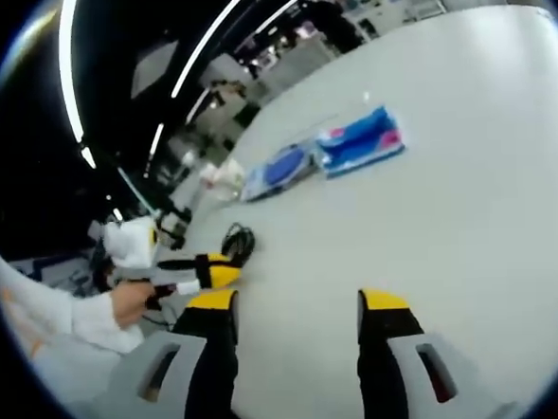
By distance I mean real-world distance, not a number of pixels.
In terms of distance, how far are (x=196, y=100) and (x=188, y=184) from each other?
8.453 ft

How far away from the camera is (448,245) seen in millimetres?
121

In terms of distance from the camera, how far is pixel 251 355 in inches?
8.02

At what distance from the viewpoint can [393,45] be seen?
15.83 inches

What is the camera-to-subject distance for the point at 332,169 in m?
0.28

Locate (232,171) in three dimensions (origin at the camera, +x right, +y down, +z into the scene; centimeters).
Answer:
(-11.0, -8.9, 45.9)

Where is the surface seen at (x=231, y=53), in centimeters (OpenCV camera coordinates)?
(-97.5, -297.5, 293.6)

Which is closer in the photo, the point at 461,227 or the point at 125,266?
the point at 461,227

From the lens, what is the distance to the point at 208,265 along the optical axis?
27.0cm

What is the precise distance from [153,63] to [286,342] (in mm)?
3612

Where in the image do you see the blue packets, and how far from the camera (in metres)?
[363,142], 0.258 metres

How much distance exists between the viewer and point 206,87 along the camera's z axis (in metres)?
3.39

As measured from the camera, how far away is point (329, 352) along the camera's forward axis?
0.15m

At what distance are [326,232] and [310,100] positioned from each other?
502mm

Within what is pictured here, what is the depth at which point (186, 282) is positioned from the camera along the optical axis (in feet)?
0.79

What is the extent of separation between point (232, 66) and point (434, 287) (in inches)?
168.72

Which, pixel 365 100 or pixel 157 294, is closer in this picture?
pixel 157 294

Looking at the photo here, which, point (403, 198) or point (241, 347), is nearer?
point (403, 198)
